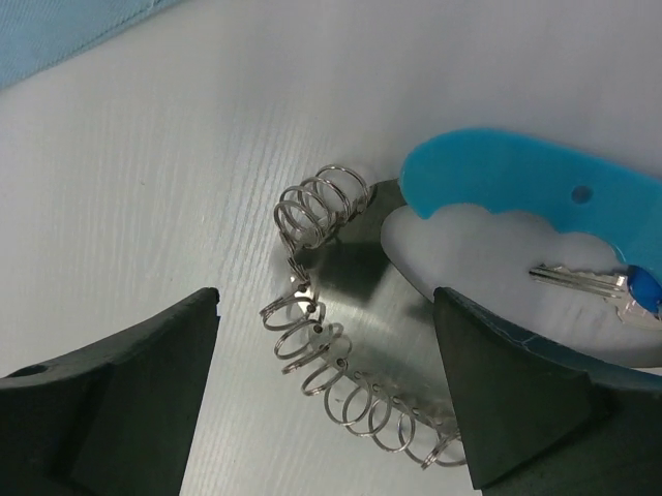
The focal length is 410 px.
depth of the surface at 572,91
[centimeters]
I'd estimate 13.5 centimeters.
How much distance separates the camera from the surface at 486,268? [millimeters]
Roughly 155 millimeters.
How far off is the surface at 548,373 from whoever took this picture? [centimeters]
It's roughly 7.3 centimeters from the lens.
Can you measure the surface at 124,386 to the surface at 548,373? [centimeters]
I get 8.2 centimeters.
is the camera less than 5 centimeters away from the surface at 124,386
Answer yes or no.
No.
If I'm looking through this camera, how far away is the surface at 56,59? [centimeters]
The camera is 17.1 centimeters from the surface at 56,59.
